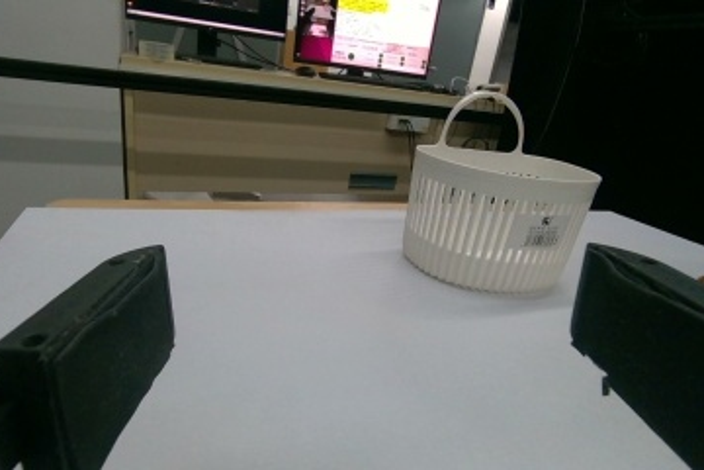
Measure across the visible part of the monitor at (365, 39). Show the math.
Actual size ≈ 60.9 cm
Edges: (296, 39), (433, 39)
Apparent size = 433 - 296 = 137 px
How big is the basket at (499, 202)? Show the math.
Actual size ≈ 14.4 cm
Edges: (415, 163), (577, 231)
Apparent size = sqrt((577 - 415)^2 + (231 - 163)^2) = 176 px
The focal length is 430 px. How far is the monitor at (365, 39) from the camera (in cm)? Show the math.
Distance from the camera = focal length * actual size / apparent size = 430 * 60.9 / 137 = 191.1 cm
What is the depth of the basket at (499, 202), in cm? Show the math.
Distance from the camera = focal length * actual size / apparent size = 430 * 14.4 / 176 = 35.2 cm
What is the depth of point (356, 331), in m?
0.279
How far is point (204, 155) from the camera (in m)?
1.454
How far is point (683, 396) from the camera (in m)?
0.069
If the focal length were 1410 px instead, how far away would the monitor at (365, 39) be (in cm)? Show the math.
Distance from the camera = focal length * actual size / apparent size = 1410 * 60.9 / 137 = 626.8 cm
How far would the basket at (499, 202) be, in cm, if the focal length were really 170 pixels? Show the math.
Distance from the camera = focal length * actual size / apparent size = 170 * 14.4 / 176 = 13.9 cm
